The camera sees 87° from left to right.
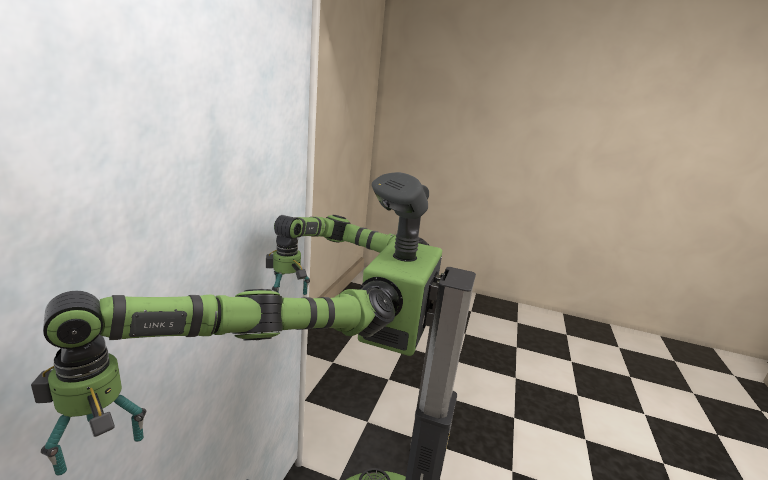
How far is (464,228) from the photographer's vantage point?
3.80 metres

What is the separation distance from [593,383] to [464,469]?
131.2 centimetres

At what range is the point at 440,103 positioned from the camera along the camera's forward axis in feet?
11.56

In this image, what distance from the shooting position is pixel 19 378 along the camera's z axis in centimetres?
67.4

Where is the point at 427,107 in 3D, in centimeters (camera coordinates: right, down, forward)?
(38.4, -116.9, 356.8)

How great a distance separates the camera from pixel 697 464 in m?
2.25

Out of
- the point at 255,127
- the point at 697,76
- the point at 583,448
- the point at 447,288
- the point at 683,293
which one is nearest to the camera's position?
the point at 447,288

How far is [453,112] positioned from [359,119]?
0.82 metres

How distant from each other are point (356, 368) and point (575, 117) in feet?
8.43

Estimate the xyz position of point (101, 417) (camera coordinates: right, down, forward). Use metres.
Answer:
(-0.378, 0.238, 0.541)

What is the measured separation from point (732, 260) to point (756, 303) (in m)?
0.41

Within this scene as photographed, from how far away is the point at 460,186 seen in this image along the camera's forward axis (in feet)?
12.10

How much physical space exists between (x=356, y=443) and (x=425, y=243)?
137.0cm

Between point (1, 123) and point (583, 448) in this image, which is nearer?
point (1, 123)

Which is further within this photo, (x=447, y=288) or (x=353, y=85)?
(x=353, y=85)

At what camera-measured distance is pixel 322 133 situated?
2803 mm

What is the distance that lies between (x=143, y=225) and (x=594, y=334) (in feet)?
11.72

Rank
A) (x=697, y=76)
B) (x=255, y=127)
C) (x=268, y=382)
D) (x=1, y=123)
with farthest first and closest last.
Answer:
(x=697, y=76)
(x=268, y=382)
(x=255, y=127)
(x=1, y=123)

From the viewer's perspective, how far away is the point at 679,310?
342.4cm

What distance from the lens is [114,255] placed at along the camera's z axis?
2.616ft

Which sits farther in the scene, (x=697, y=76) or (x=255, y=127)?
(x=697, y=76)

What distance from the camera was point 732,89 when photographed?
287.2 centimetres

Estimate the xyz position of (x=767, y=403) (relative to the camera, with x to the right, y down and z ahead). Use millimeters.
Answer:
(2667, 1137, 2812)
